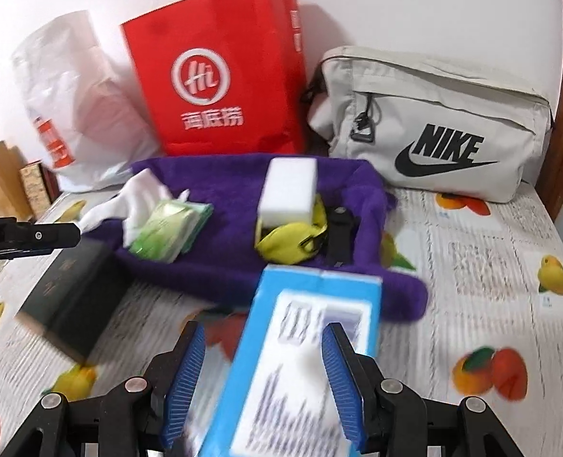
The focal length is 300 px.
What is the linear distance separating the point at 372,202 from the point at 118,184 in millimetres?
431

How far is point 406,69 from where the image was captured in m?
0.298

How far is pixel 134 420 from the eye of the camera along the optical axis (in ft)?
0.182

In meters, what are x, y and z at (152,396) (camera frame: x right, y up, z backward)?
(-0.035, -0.045, -0.065)

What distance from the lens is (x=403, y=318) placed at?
0.772ft

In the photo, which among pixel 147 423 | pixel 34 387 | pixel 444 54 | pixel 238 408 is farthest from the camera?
pixel 444 54

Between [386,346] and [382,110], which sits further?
[382,110]

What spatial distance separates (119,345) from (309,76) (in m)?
0.448

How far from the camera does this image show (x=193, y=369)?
9.0cm

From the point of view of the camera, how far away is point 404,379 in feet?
0.644

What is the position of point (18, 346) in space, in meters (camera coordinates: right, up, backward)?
(-0.329, -0.140, -0.236)

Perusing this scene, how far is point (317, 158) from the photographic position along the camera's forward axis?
38.0 cm

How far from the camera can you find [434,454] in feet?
0.479

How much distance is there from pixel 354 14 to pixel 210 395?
1.689ft

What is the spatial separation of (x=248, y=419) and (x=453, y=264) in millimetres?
254

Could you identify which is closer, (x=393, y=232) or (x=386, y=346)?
(x=386, y=346)

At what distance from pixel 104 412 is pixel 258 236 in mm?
257

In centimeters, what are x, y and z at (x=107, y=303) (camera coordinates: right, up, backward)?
(-17.9, -7.5, -26.0)

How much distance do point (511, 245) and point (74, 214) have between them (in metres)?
0.663

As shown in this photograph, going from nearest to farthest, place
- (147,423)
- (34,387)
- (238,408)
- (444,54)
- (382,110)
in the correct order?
(147,423), (238,408), (34,387), (382,110), (444,54)

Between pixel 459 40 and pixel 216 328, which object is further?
pixel 459 40

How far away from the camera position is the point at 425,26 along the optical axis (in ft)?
1.098

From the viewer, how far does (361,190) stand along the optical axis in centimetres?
31.7
